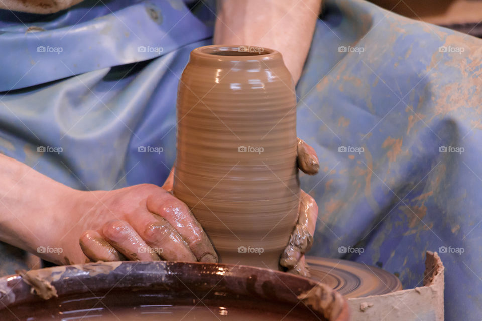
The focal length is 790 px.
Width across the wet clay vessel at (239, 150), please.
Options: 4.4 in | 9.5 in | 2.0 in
4.4 in
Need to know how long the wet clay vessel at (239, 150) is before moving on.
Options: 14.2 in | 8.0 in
8.0 in
